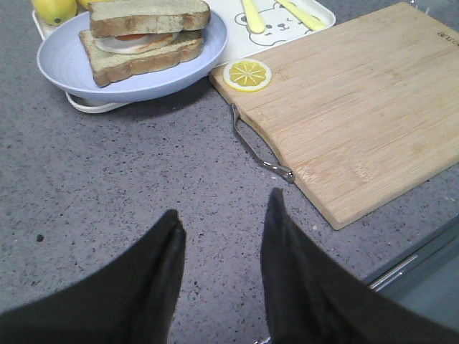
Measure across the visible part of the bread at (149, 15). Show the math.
Real size ~ 13.1 cm
Endpoints: (90, 19), (209, 12)
Size in pixels = sqrt((209 - 90)**2 + (19 - 12)**2) = 119 px
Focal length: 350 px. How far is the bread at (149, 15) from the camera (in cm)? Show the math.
Distance from the camera = focal length * real size / size in pixels = 350 * 13.1 / 119 = 38.5 cm
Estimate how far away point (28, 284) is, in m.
0.281
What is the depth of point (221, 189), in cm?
33.6
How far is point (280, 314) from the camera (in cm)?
9.7
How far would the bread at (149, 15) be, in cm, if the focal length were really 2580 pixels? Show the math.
Distance from the camera = focal length * real size / size in pixels = 2580 * 13.1 / 119 = 284.0 cm
